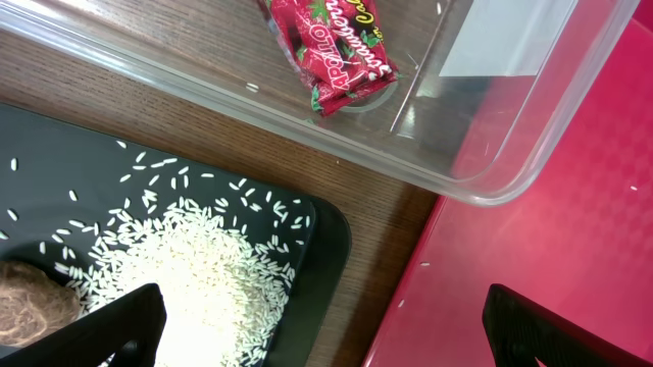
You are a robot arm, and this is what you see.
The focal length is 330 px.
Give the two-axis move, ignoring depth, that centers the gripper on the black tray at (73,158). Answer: 12.7 cm to the left, 1.2 cm up
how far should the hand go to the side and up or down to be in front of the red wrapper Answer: 0.2 cm to the right, 6.6 cm up
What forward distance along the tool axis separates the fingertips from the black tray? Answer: 8.2 cm
